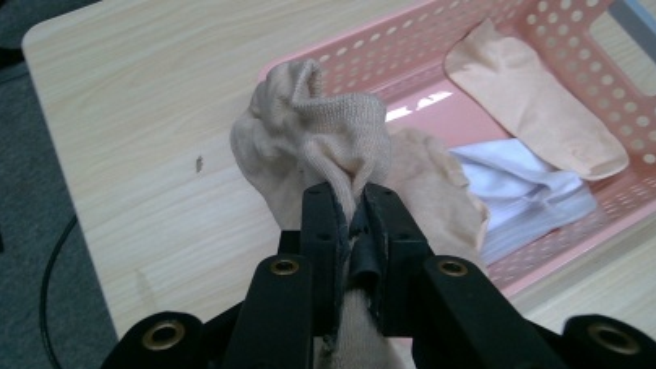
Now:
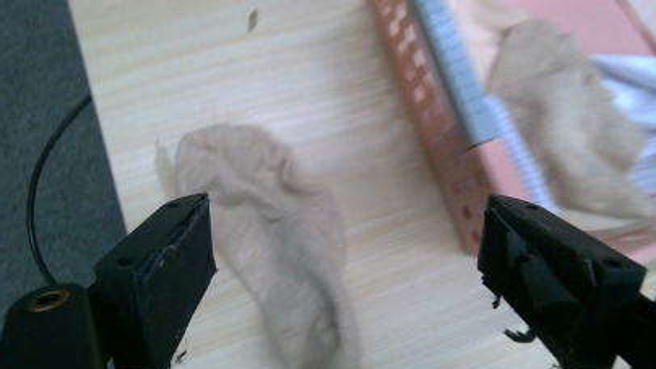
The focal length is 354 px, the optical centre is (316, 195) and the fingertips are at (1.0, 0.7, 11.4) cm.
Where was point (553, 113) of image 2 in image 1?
[416, 208]
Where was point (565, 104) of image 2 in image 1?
[425, 200]
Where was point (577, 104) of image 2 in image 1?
[433, 199]
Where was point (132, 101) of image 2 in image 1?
[115, 241]
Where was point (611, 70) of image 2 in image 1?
[469, 158]
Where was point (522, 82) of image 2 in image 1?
[397, 183]
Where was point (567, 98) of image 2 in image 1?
[425, 195]
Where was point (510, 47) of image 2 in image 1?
[391, 155]
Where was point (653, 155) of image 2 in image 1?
[507, 219]
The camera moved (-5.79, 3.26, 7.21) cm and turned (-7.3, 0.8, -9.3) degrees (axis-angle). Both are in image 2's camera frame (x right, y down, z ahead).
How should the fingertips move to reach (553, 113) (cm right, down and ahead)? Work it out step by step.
Match in image 1: (416, 208)
Lens distortion: small
Without the rotation = (416, 208) rotated by (7.3, -0.8, 9.3) degrees = (411, 179)
Parallax in x = 411 − 553 = -142 px
Pixels from centre = 411 − 316 = 95 px
Depth = (focal length × move right − pixels from centre × move ahead) ÷ parallax = (354 × (-5.79) − 95 × 7.21) ÷ (-142) = (-2049.66 − 684.95) ÷ (-142) = -2734.61 ÷ (-142) = 19.3 cm
Right of the camera ≈ 13.1 cm
Down from the camera ≈ -4.5 cm
Offset = (right, down, depth) − fingertips = (13.1, -4.5, 19.3) − (1.0, 0.7, 11.4) = (12.1, -5.2, 7.9) cm
Between the fingers? no
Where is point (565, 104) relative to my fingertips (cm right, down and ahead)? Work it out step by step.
Match in image 1: (425, 200)
Lens distortion: small
Without the rotation = (425, 200) rotated by (7.3, -0.8, 9.3) degrees = (421, 172)
Parallax in x = 421 − 565 = -144 px
Pixels from centre = 421 − 316 = 105 px
Depth = (focal length × move right − pixels from centre × move ahead) ÷ parallax = (354 × (-5.79) − 105 × 7.21) ÷ (-144) = (-2049.66 − 757.05) ÷ (-144) = -2806.71 ÷ (-144) = 19.5 cm
Right of the camera ≈ 13.9 cm
Down from the camera ≈ -5.0 cm
Offset = (right, down, depth) − fingertips = (13.9, -5.0, 19.5) − (1.0, 0.7, 11.4) = (12.9, -5.7, 8.1) cm
Between the fingers? no
